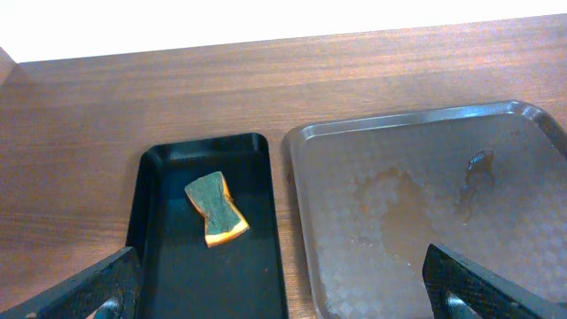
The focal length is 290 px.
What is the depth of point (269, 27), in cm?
59.9
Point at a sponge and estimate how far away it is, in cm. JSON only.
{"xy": [207, 190], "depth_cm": 38.9}
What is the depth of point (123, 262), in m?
0.085
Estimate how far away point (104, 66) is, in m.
0.597
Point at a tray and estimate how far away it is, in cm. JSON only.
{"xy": [219, 282], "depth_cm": 35.0}
